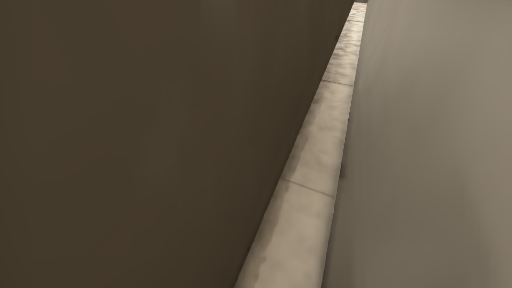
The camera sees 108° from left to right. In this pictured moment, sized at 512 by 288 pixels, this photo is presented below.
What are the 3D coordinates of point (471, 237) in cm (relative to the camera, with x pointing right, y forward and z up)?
(11.4, 9.9, -5.0)

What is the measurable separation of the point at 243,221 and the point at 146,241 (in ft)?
0.624

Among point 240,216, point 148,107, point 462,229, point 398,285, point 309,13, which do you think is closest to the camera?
point 148,107

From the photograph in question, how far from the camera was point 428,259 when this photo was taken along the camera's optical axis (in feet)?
0.403

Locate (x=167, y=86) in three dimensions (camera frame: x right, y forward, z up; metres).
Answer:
(-0.035, 0.073, 0.023)

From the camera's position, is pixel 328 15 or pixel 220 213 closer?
pixel 220 213

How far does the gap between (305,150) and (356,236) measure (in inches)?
13.71

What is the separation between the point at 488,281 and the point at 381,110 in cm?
29.4

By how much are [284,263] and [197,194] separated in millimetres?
342

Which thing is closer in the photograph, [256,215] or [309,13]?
[309,13]

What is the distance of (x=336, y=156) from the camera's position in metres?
0.572

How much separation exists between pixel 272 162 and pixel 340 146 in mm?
356

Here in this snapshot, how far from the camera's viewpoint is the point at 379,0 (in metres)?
0.947

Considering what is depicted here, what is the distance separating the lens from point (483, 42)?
0.136 metres

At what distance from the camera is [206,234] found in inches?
6.07

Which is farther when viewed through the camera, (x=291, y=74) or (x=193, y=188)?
(x=291, y=74)

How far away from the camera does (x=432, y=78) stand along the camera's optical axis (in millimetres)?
191

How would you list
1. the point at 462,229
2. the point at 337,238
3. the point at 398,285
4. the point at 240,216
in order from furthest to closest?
1. the point at 337,238
2. the point at 240,216
3. the point at 398,285
4. the point at 462,229

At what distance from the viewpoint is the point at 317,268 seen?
0.370 m

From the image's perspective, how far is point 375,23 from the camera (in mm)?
809

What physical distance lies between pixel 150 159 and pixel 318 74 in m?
0.715

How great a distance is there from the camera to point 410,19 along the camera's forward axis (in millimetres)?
328

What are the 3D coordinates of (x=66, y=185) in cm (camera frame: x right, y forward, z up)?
(-5.2, 5.2, -1.1)
